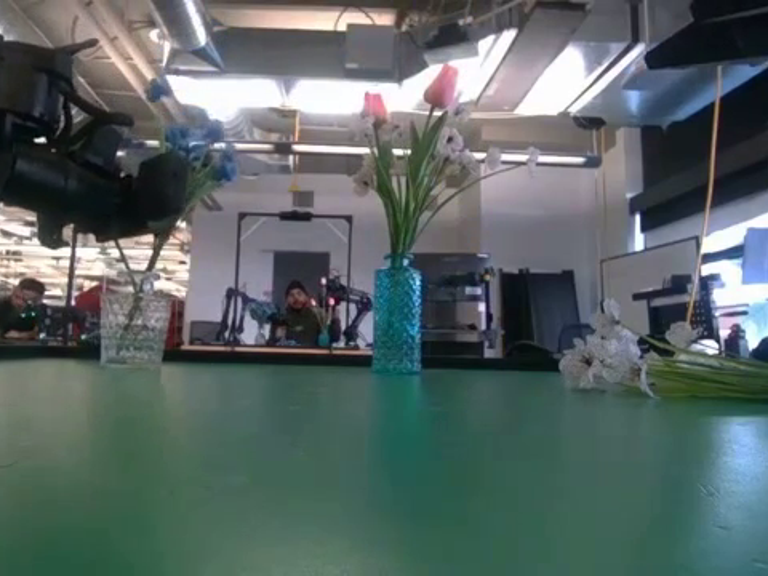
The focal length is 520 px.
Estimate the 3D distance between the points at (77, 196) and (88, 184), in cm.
1.6
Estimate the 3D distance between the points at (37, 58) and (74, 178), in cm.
9.9
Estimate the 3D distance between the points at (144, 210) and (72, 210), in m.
0.06
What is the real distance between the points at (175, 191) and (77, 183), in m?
0.08
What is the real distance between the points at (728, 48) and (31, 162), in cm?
51.5
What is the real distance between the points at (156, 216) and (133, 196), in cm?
3.6
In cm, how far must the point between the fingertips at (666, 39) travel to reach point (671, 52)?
4.2
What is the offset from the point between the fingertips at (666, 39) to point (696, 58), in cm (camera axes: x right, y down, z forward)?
4.0, -0.3, 3.2
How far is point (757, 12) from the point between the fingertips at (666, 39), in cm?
5.3
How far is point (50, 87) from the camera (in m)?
0.44
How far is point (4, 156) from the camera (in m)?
0.41
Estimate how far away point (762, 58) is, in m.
0.35
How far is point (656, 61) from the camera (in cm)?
34.6
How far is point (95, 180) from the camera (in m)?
0.48
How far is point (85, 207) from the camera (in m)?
0.48
